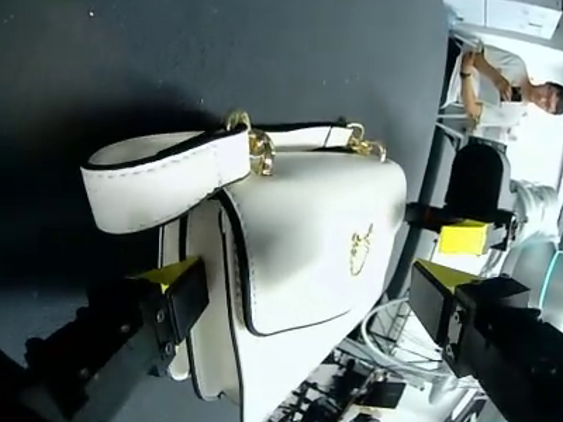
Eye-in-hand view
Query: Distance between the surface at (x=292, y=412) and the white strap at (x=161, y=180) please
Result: ~3.644m
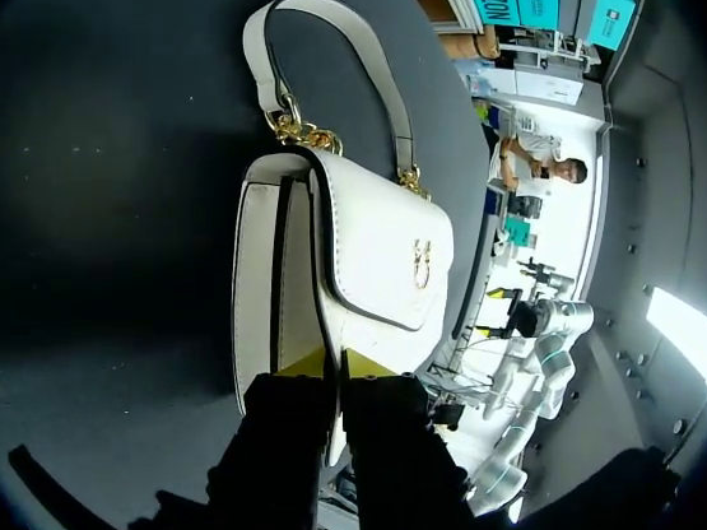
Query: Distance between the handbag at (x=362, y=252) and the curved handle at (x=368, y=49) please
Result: ~0.153m
